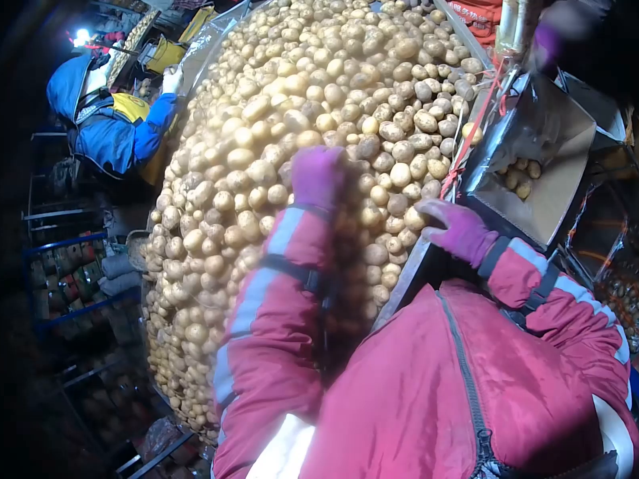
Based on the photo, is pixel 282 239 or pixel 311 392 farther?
pixel 282 239

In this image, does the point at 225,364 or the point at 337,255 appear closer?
the point at 225,364

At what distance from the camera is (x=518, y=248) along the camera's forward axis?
0.843ft

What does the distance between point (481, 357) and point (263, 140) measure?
1.787ft

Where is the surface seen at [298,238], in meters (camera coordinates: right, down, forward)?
(-0.029, -0.001, 0.342)

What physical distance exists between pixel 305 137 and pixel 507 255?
1.333 feet

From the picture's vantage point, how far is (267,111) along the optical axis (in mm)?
484

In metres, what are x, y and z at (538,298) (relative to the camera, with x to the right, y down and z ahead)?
(0.294, 0.080, 0.227)

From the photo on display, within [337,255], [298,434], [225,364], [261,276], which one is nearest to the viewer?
[298,434]

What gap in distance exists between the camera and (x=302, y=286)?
339 mm

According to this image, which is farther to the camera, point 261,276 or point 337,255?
point 337,255

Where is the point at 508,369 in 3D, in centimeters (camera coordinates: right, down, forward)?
(15.7, 11.2, 13.9)

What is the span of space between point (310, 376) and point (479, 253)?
292 mm

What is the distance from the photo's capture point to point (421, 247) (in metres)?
0.456

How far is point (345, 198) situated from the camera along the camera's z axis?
468mm

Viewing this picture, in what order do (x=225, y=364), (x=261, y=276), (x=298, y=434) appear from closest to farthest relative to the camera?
(x=298, y=434) < (x=225, y=364) < (x=261, y=276)

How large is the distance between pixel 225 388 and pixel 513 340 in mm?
315

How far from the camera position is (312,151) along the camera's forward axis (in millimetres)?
406

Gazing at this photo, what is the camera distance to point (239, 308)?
1.010 ft

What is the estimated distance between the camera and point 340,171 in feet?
1.322

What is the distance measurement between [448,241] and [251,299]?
11.96 inches

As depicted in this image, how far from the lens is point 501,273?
0.889 ft

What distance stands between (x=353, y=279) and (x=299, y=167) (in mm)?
261
